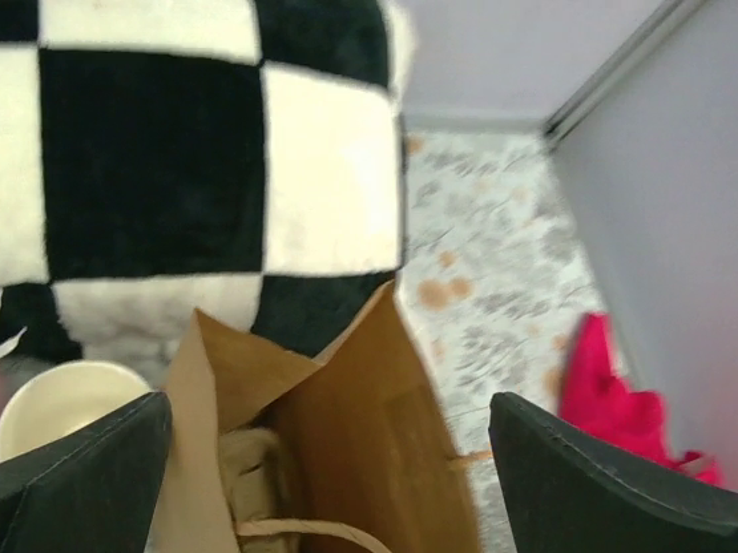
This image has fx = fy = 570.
- approach-axis distance from the gripper tips to the bag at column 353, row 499: 6.7 cm
- left or right from the gripper to the takeout coffee: left
- tool tip to the takeout coffee along axis: 10.2 cm
